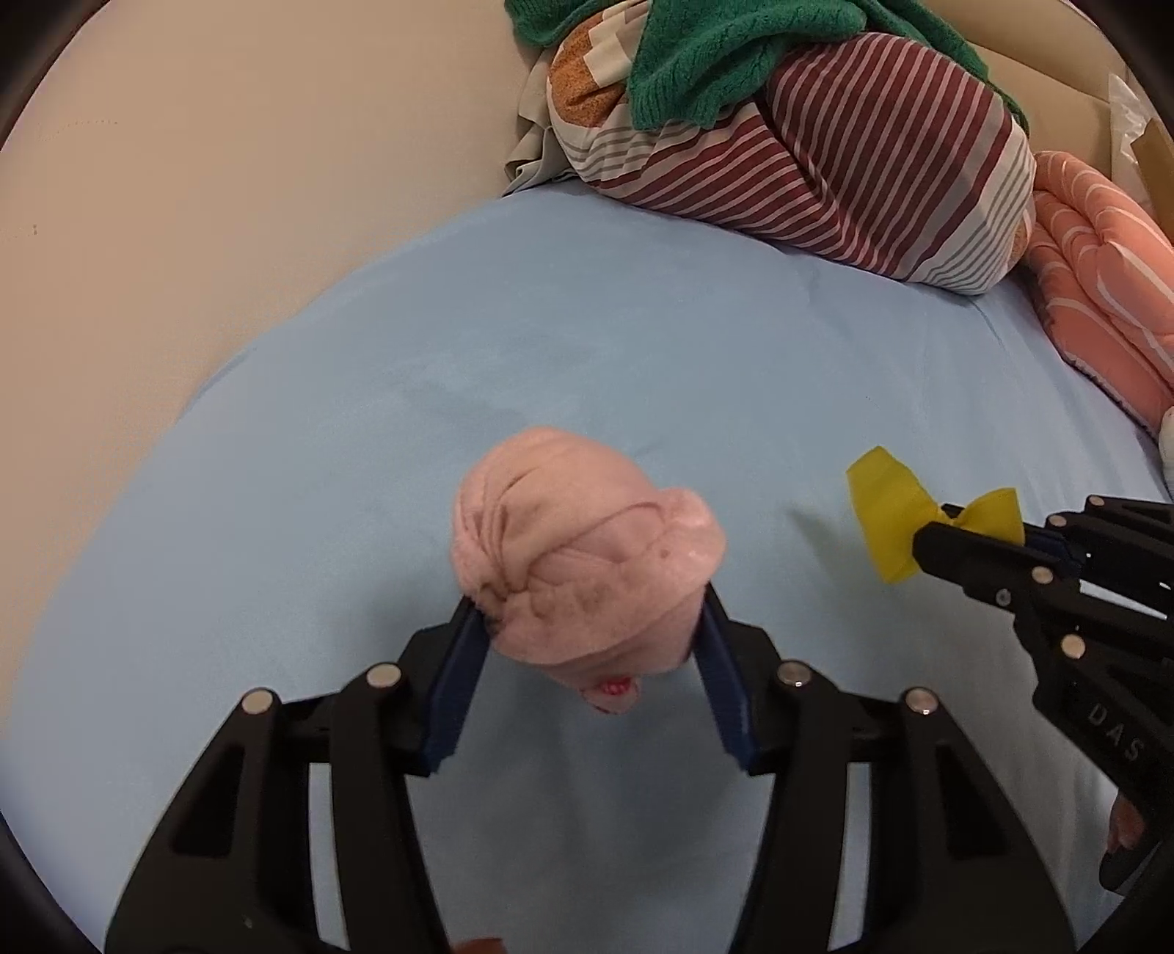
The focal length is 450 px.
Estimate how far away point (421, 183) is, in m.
0.36
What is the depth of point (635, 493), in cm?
10.2
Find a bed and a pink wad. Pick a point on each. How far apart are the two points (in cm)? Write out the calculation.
Bed: at (661, 353), depth ≈ 23.2 cm
Pink wad: at (584, 558), depth ≈ 9.5 cm
Difference in the image plane ≈ 9.1 cm
Depth difference = 23.2 − 9.5 = 13.7 cm
Distance = √(difference in the image plane² + depth difference²) = √(9.1² + 13.7²) = 16.4 cm
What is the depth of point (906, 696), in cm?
6.1
